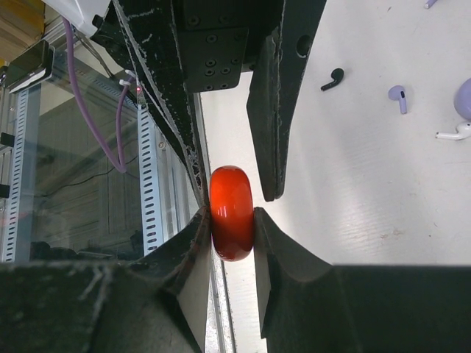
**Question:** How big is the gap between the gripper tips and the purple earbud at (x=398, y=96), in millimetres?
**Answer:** roughly 260 mm

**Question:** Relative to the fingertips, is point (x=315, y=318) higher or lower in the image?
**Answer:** Point (x=315, y=318) is lower in the image.

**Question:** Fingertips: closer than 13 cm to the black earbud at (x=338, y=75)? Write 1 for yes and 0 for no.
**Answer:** 0

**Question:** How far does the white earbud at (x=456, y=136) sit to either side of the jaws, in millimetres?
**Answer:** Roughly 219 mm to the right.

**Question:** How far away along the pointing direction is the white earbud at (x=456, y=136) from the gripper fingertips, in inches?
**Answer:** Approximately 5.1 in.

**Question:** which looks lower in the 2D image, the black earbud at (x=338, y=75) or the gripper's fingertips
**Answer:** In the 2D image, the gripper's fingertips appear lower than the black earbud at (x=338, y=75).

